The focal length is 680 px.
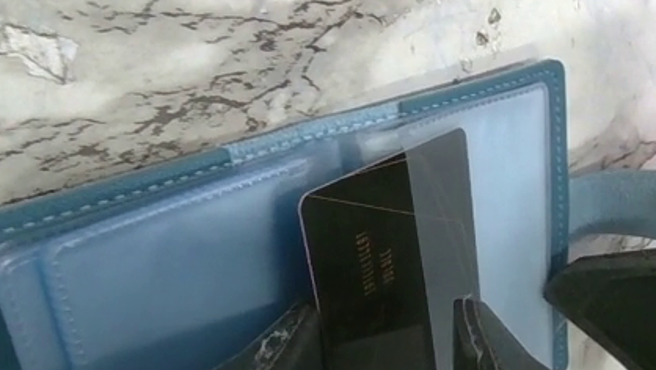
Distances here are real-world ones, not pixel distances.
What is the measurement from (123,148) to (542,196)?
11.5 cm

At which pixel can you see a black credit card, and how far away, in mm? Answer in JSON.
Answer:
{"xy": [380, 315], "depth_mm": 154}

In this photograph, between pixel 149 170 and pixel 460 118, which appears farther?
pixel 460 118

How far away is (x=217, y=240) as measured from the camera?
13.2 cm

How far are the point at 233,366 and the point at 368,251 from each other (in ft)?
0.169

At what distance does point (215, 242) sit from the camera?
13.2cm

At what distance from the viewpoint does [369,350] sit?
6.02 inches

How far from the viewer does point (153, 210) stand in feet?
0.409

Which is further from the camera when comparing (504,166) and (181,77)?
(504,166)

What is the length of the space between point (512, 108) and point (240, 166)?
79 millimetres

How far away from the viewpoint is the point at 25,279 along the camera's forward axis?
0.113 metres

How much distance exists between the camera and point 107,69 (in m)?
0.128

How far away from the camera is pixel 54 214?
122mm

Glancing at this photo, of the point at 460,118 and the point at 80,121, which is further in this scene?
the point at 460,118

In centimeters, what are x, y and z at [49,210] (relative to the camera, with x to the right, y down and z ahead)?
(-4.6, 0.5, 12.1)

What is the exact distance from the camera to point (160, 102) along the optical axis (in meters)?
0.134

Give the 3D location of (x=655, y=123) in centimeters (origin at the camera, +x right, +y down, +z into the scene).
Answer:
(12.0, -2.3, 23.6)

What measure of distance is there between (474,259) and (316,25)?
7.1 cm
